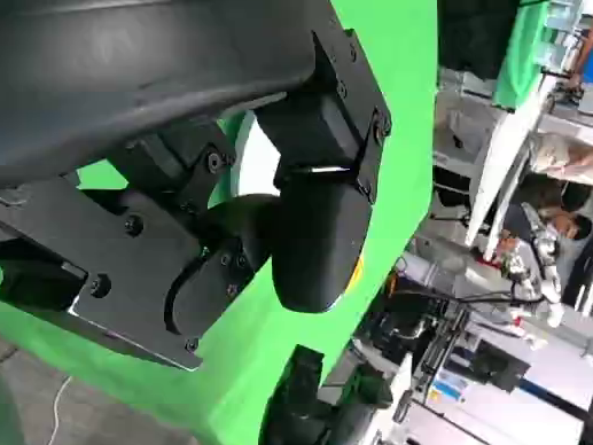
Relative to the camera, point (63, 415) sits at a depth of 4.0 ft.
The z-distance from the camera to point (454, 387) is 10.0 ft.
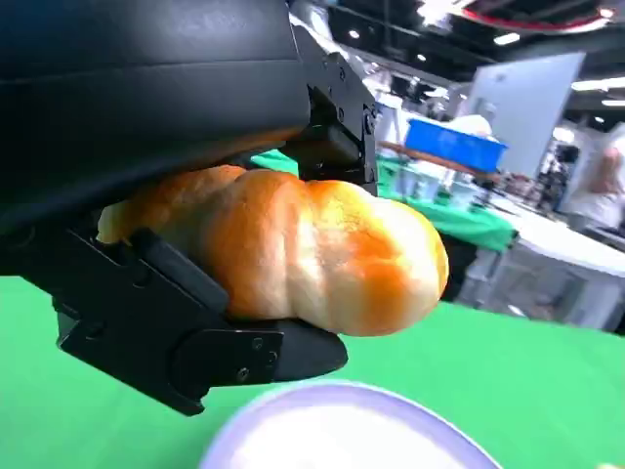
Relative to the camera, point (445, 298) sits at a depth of 2.9 ft.
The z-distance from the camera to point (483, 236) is 2.8 ft.
